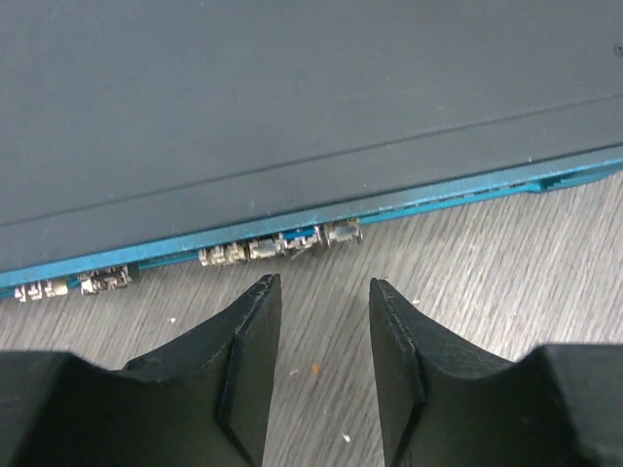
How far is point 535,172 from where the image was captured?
5.07 inches

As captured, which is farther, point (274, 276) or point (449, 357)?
point (274, 276)

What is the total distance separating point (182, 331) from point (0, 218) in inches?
3.01

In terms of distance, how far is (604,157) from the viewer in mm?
127

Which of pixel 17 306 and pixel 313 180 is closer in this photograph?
pixel 313 180

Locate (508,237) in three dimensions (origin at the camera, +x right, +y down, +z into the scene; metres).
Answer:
(0.081, 0.002, 0.168)

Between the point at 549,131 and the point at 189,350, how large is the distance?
12.2 centimetres

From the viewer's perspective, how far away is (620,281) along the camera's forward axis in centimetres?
16.0

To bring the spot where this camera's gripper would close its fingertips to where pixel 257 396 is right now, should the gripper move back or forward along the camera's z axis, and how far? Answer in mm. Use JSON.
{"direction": "back", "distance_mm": 49}

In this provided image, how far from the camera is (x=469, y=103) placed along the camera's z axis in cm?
13.3

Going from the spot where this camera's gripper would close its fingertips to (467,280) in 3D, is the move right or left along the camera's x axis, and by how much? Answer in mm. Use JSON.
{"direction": "right", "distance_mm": 59}

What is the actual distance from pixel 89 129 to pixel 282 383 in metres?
0.119

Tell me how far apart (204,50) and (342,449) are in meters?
0.158

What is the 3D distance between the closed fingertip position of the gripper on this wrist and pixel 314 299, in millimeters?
26

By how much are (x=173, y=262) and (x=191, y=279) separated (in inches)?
0.41

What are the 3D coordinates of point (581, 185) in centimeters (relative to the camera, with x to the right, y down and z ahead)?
(11.1, -2.0, 16.6)

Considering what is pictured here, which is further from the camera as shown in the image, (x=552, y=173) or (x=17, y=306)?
(x=17, y=306)

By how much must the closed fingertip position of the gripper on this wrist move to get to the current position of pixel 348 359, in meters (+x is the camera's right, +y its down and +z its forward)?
(0.010, 0.032, 0.020)

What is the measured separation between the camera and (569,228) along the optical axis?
165mm

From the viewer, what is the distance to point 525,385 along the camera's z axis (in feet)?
0.121

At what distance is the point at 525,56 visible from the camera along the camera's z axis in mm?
133

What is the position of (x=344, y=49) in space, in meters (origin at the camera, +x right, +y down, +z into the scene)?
(0.011, -0.062, 0.141)

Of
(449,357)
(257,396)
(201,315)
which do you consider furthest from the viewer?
(201,315)

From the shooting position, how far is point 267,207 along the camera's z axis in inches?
5.37

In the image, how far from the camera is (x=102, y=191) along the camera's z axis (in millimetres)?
144

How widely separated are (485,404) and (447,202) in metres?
0.122

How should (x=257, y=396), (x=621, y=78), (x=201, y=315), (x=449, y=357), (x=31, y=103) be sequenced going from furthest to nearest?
(x=201, y=315) → (x=31, y=103) → (x=621, y=78) → (x=257, y=396) → (x=449, y=357)
